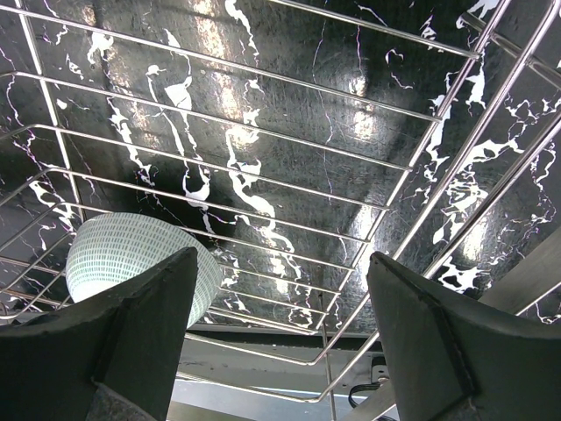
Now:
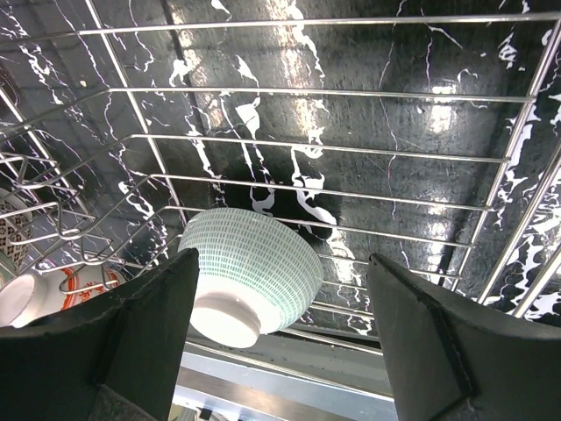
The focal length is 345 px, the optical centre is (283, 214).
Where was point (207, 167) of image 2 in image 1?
[134, 157]
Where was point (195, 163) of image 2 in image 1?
[121, 152]
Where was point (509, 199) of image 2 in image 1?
[434, 178]
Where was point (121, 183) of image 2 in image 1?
[30, 178]
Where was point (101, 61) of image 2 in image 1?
[1, 30]
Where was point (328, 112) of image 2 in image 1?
[263, 93]
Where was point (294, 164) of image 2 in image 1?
[230, 150]
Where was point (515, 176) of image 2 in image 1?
[439, 156]
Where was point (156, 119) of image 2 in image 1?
[72, 102]
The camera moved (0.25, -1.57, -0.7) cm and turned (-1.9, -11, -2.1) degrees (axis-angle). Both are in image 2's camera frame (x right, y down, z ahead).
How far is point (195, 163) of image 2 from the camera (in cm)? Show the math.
In image 1: (121, 152)
Lens distortion: small
Corrected for the turn = (121, 152) rotated by (1.9, 11, 2.1) degrees = (198, 140)
Parallax in y = 140 - 163 = -23 px
Pixels from centre = 140 - 214 = -74 px
Depth = (focal length * move down - pixels from centre * move ahead) / parallax = (345 * (-1.57) - (-74) * (-0.7)) / (-23) = (-541.65 - 51.8) / (-23) = -593.45 / (-23) = 25.8 cm
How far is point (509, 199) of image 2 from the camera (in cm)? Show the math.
In image 1: (434, 178)
Lens distortion: small
Corrected for the turn = (434, 178) rotated by (1.9, 11, 2.1) degrees = (524, 169)
Parallax in y = 169 - 199 = -30 px
Pixels from centre = 169 - 214 = -45 px
Depth = (focal length * move down - pixels from centre * move ahead) / parallax = (345 * (-1.57) - (-45) * (-0.7)) / (-30) = (-541.65 - 31.5) / (-30) = -573.15 / (-30) = 19.1 cm
